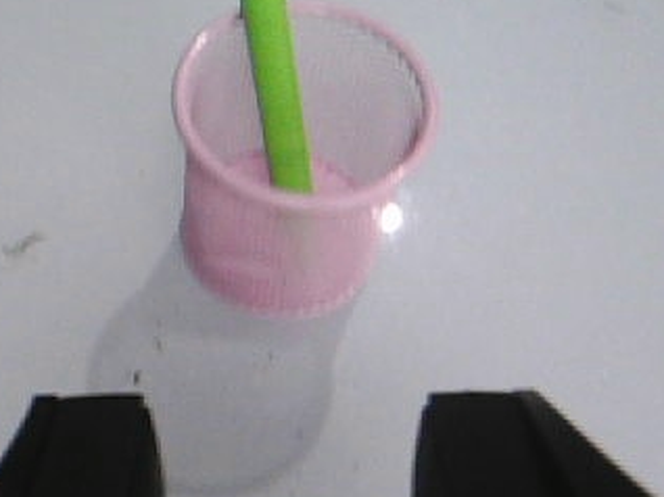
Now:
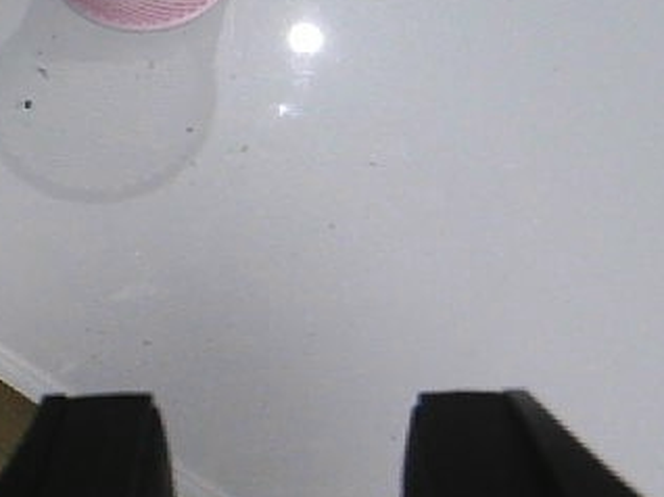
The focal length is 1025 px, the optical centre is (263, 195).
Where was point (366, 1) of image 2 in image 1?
[498, 321]
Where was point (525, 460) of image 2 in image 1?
on the gripper
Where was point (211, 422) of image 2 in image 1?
out of view
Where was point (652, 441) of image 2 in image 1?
out of view
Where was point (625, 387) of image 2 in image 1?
out of view
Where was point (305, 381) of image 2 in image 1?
out of view
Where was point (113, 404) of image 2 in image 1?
on the gripper
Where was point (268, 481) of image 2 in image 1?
out of view
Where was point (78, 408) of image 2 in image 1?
on the gripper
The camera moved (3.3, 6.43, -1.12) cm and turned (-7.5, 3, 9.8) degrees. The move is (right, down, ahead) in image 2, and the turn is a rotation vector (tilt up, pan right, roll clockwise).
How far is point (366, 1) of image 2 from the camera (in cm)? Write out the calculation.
Match in image 1: (498, 321)
Lens distortion: small
With the camera's turn undone = (498, 321) rotated by (7.5, -3, -9.8) degrees = (448, 150)
Shift in y = 150 − 1 = 149 px
Pixels from centre = 150 − 195 = -45 px
Depth = (focal length × move down − pixels from centre × move ahead) / shift = (1025 × 6.43 − (-45) × (-1.12)) / 149 = (6590.75 − 50.4) / 149 = 6540.35 / 149 = 43.9 cm
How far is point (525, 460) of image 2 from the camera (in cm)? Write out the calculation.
Match in image 1: it moves with the camera, so can't triangulate
Depth ≈ 9.9 cm
